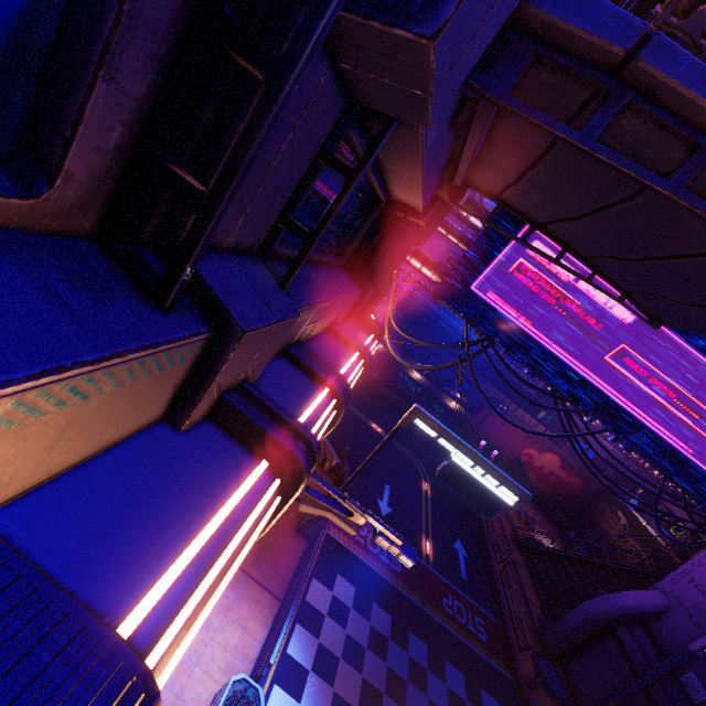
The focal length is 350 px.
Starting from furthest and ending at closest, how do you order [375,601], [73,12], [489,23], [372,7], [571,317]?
[375,601] → [571,317] → [489,23] → [372,7] → [73,12]

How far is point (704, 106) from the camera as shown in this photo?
204cm

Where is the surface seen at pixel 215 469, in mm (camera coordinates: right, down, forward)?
(-776, 658, 1995)

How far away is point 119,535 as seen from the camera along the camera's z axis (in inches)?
56.2

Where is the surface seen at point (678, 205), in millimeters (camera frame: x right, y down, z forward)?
(2181, -985, 2361)

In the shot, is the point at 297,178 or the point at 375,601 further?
the point at 375,601

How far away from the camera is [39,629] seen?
3.33 ft

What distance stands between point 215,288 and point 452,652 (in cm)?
1876

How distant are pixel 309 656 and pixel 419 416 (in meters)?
8.32

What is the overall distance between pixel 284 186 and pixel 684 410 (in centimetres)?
1467

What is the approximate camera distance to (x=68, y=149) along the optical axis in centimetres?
120

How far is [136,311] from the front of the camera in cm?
146

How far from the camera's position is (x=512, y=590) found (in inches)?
778

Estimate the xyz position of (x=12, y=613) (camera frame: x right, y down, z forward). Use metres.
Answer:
(-0.97, 0.74, 1.01)

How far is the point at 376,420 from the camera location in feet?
94.2

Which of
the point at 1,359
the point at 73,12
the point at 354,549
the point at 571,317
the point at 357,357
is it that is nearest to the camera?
the point at 1,359

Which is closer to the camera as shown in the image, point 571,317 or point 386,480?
point 571,317

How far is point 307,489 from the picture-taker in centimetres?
541

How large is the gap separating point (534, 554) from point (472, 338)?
702 inches

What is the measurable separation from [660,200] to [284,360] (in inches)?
147

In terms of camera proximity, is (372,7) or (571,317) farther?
(571,317)

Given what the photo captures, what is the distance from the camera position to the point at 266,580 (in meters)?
11.9

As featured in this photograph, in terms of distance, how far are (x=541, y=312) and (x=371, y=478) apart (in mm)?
14145
